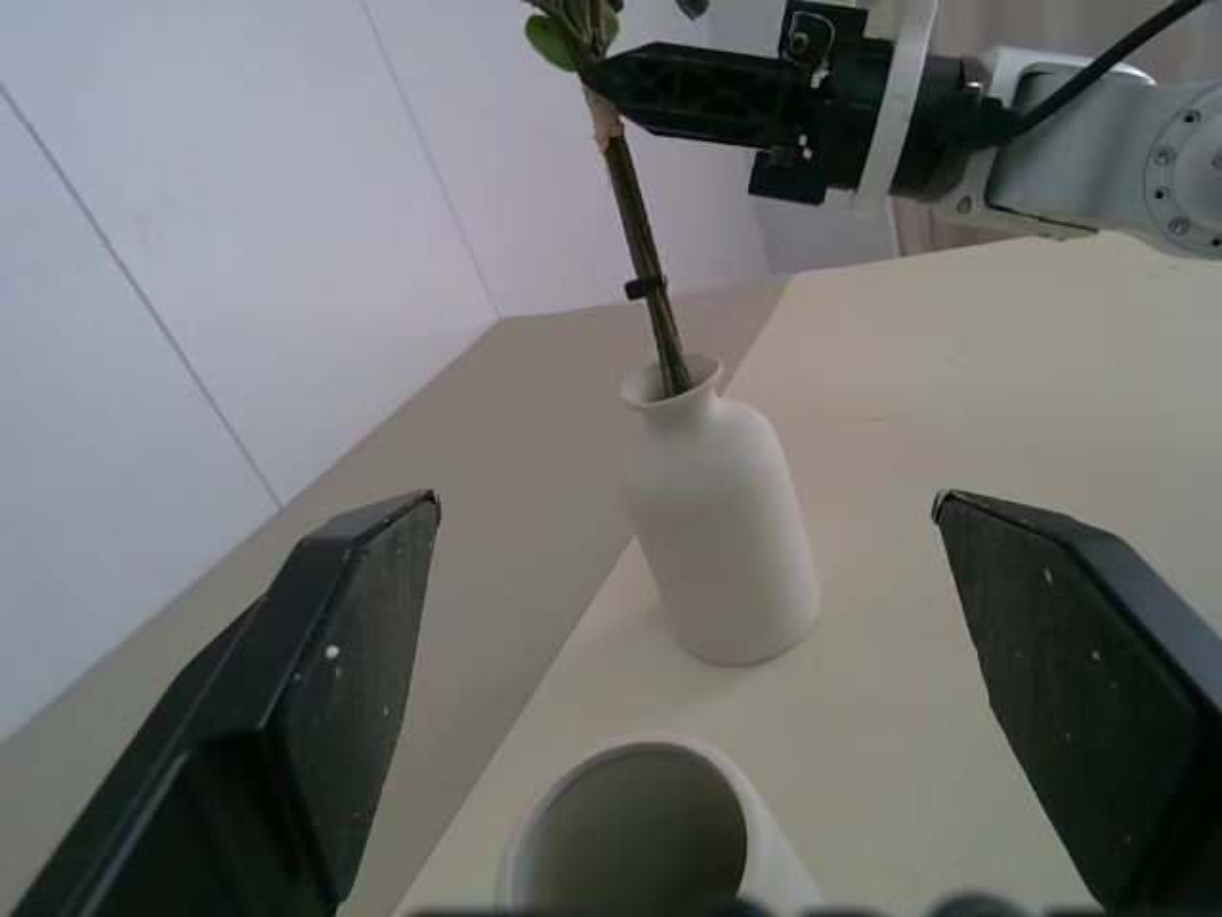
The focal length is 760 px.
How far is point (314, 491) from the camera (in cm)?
72.0
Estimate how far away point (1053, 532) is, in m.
0.08
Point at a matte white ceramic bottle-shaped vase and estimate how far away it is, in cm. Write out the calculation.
Location: (711, 497)
Edge pixels: (636, 533), (793, 490)
Size in pixels = sqrt((793 - 636)^2 + (533 - 490)^2) = 163 px
True size: about 7.5 cm
Distance = focal length * true size / size in pixels = 760 * 7.5 / 163 = 35.0 cm
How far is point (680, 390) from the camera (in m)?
0.31
